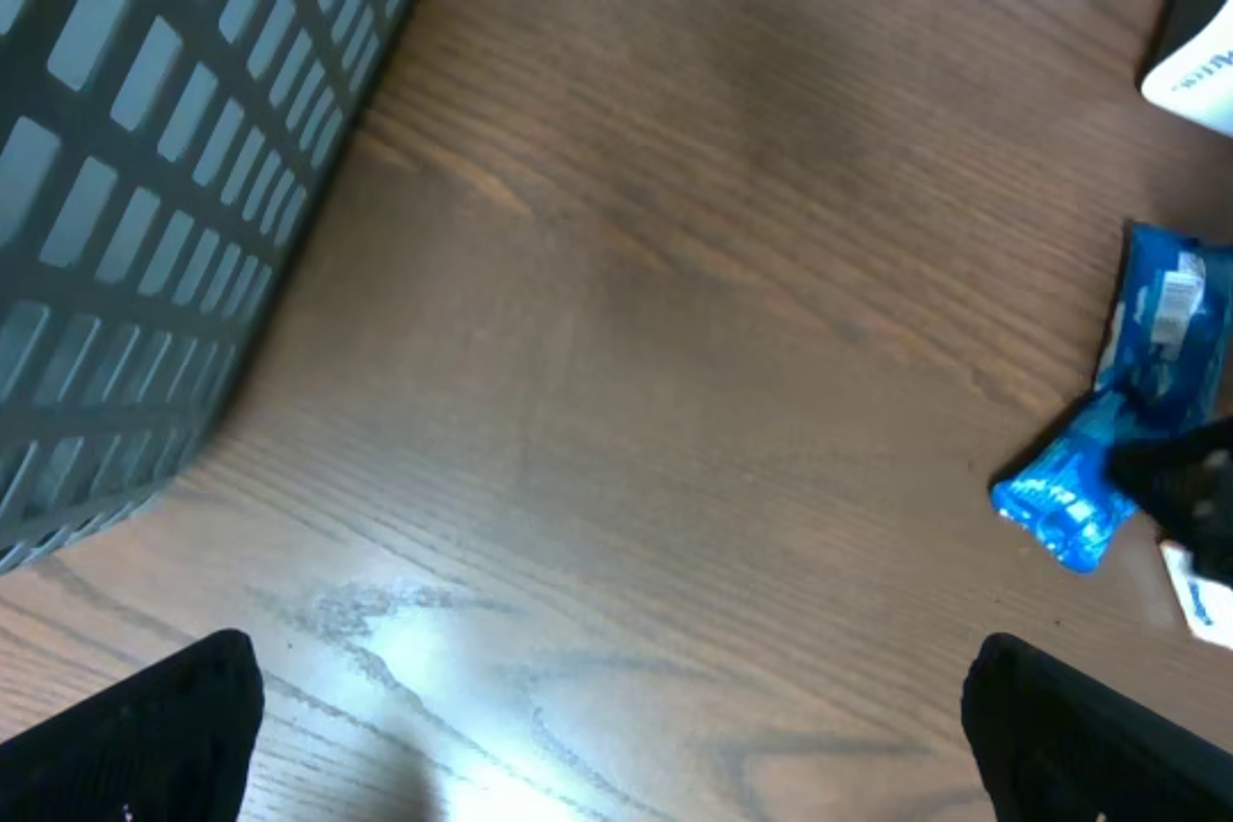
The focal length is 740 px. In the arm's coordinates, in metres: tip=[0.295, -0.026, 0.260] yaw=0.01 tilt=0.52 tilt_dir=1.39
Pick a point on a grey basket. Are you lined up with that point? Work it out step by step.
Grey basket: pixel (108, 133)
Going straight down, the gripper lands at: (544, 508)
Offset right in the picture ≈ -0.111 m
Offset up in the picture ≈ 0.103 m
Picture right, in the arm's axes = (cos(yaw), sin(yaw)) = (cos(0.01), sin(0.01)) = (1.000, 0.010)
Picture up, in the arm's axes = (-sin(yaw), cos(yaw)) = (-0.010, 1.000)
Move = offset right * picture right + offset up * picture up = -0.111 * (1.000, 0.010) + 0.103 * (-0.010, 1.000) = (-0.112, 0.102) m
New position = tip + move = (0.295, -0.026) + (-0.112, 0.102) = (0.183, 0.076) m
Length of the move = sqrt((-0.112)^2 + 0.102^2) = 0.151 m
Lined up (within 0.02 m)? 0.151 >= 0.02, so no
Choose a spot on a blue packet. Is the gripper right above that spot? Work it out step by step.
Blue packet: pixel (1158, 377)
Going straight down, the gripper lands at: (544, 508)
Offset right in the picture ≈ 0.309 m
Offset up in the picture ≈ 0.067 m
Picture right, in the arm's axes = (cos(yaw), sin(yaw)) = (cos(0.01), sin(0.01)) = (1.000, 0.010)
Picture up, in the arm's axes = (-sin(yaw), cos(yaw)) = (-0.010, 1.000)
Move = offset right * picture right + offset up * picture up = 0.309 * (1.000, 0.010) + 0.067 * (-0.010, 1.000) = (0.308, 0.070) m
New position = tip + move = (0.295, -0.026) + (0.308, 0.070) = (0.603, 0.044) m
Length of the move = sqrt(0.308^2 + 0.070^2) = 0.316 m
Lined up (within 0.02 m)? 0.316 >= 0.02, so no
